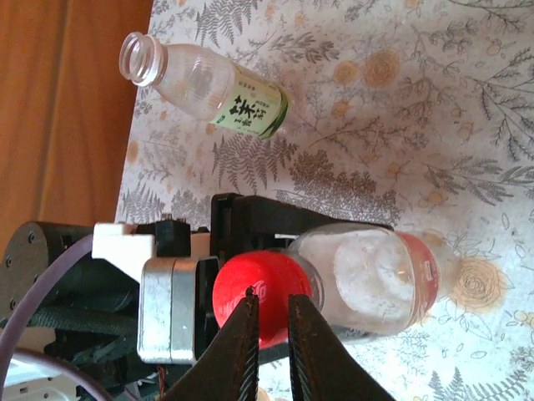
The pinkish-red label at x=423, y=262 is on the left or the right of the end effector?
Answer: right
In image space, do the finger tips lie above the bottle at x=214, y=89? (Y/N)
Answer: N
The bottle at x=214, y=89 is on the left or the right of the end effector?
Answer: left
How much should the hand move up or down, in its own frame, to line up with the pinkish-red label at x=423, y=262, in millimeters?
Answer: 30 millimeters down
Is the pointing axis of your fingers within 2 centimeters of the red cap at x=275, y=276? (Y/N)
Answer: Y
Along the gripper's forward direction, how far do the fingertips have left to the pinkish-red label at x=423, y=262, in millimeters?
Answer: 64 millimeters
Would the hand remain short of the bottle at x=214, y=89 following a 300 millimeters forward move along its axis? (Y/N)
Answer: N
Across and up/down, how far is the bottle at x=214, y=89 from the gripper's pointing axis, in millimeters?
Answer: 52 millimeters left / 31 millimeters up
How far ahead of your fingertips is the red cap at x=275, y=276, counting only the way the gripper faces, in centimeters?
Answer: 0.7 centimeters
